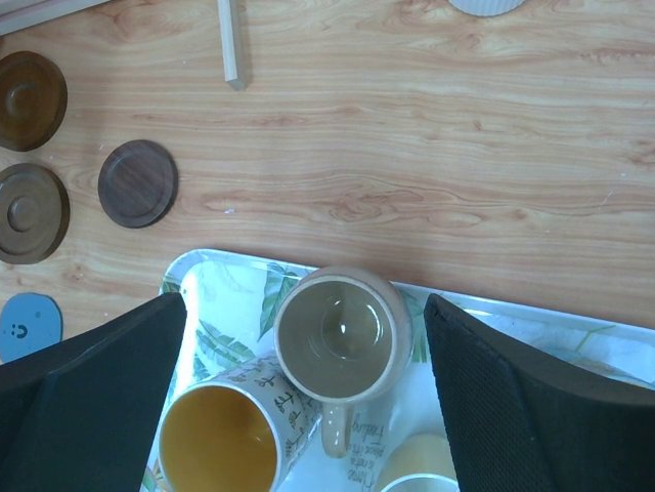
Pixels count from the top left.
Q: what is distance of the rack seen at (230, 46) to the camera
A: 0.407 metres
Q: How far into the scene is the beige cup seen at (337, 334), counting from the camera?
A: 0.374 metres
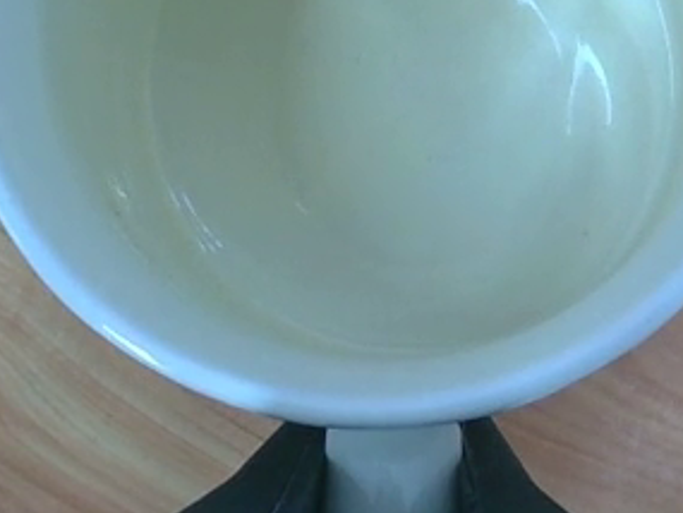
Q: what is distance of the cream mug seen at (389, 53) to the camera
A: 0.168 metres
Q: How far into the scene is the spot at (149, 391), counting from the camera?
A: 0.209 metres
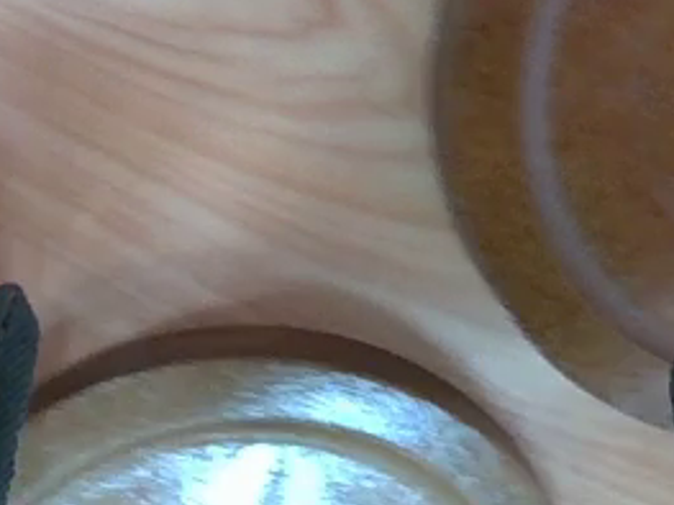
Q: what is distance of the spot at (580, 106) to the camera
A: 0.152 metres
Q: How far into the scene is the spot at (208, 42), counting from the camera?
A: 0.152 metres
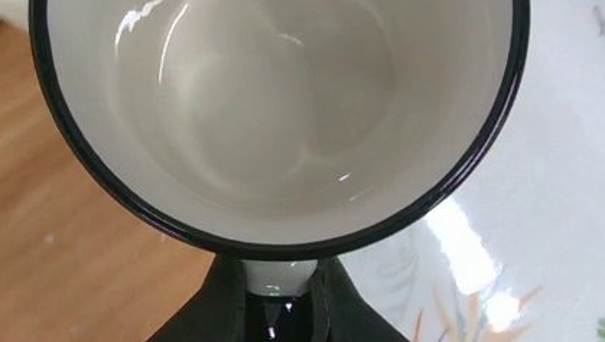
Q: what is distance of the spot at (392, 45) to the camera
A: 0.137 metres
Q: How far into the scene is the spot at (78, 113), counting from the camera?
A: 0.109 metres
